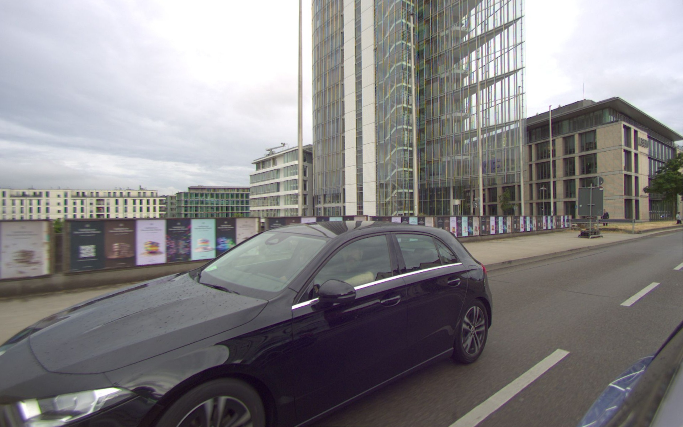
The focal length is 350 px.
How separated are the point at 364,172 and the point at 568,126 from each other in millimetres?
38142

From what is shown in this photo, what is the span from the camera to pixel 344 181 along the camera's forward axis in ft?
249

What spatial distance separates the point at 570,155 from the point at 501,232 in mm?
54348

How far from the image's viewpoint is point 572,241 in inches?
643

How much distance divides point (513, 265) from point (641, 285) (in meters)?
2.97

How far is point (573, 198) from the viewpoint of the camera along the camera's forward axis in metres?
60.5

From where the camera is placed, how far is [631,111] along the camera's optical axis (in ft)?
201

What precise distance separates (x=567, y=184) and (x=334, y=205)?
146 feet

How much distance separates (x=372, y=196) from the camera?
6800 centimetres

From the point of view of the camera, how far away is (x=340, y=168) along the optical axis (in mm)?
75802

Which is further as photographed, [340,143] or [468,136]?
[340,143]

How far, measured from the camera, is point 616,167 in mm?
53725

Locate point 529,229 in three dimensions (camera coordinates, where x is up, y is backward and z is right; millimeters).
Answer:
(-1131, -20823, 11324)

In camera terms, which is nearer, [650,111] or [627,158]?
[627,158]

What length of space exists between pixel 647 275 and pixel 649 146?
232 ft

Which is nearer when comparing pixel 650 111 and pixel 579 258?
pixel 579 258

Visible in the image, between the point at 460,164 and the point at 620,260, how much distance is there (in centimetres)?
5516

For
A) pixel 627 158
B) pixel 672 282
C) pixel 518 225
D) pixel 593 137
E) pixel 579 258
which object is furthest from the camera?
pixel 593 137

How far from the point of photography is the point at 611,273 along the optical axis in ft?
28.2

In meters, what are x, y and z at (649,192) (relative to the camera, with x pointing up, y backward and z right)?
(2.72, -59.75, 52.81)

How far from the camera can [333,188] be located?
78352 mm

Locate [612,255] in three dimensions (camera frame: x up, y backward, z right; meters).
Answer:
(-1.53, -12.26, 9.57)

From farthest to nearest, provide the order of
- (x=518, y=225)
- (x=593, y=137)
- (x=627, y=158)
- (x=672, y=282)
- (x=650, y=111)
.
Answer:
(x=650, y=111), (x=593, y=137), (x=627, y=158), (x=518, y=225), (x=672, y=282)
